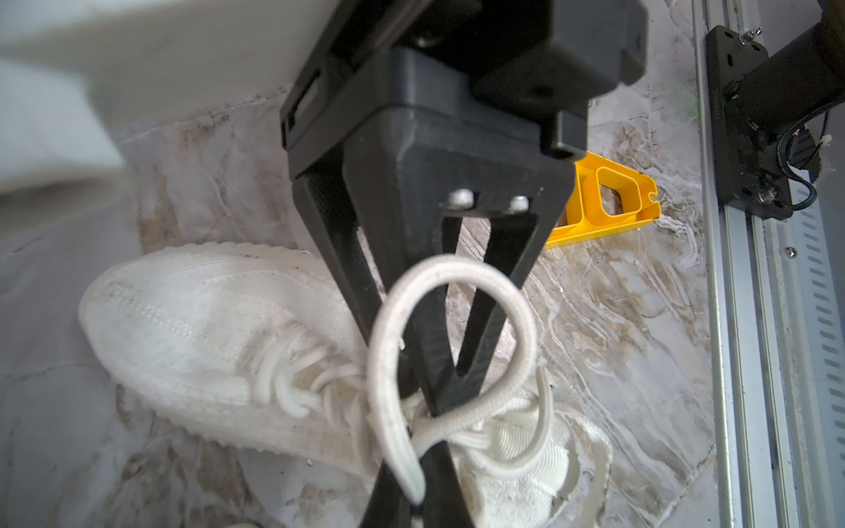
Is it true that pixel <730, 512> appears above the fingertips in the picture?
no
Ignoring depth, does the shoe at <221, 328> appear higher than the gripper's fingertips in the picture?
yes
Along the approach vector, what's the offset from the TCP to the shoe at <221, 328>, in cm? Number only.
4.6
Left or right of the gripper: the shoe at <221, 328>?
left
